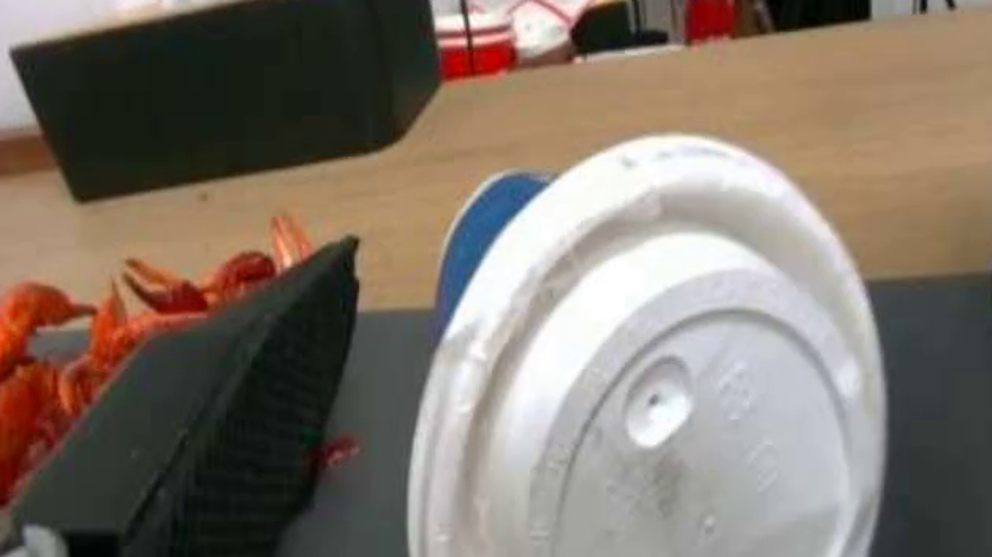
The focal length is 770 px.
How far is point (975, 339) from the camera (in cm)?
22.3
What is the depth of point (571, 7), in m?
1.057
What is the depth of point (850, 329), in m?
0.137
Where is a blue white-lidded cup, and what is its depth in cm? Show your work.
Pixel: (651, 448)
Edges: (415, 443), (885, 449)
Size in pixels = sqrt((885 - 415)**2 + (449 - 443)**2) = 470 px
Physical size ~ 8.2 cm
Distance = focal length * physical size / size in pixels = 770 * 8.2 / 470 = 13.4 cm
